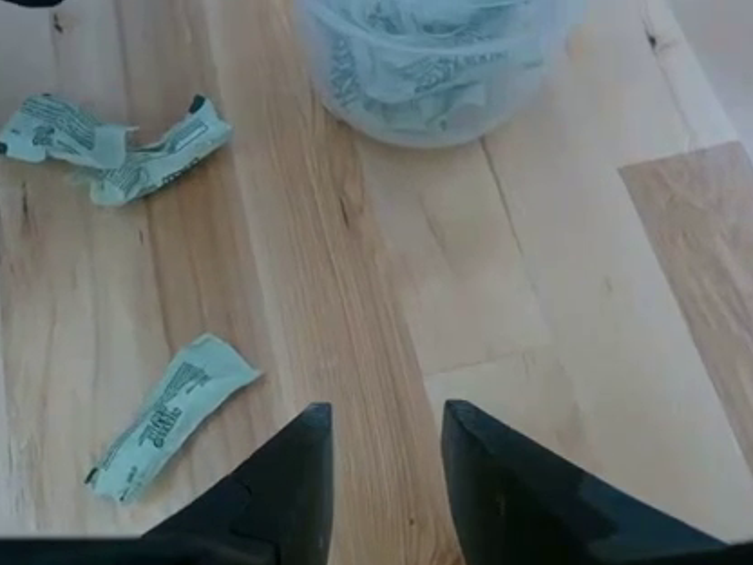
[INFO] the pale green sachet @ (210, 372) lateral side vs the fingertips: Left
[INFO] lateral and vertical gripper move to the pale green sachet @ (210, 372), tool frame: 5.1cm left / 2.1cm down
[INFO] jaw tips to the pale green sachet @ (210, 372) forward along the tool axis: 7.2cm
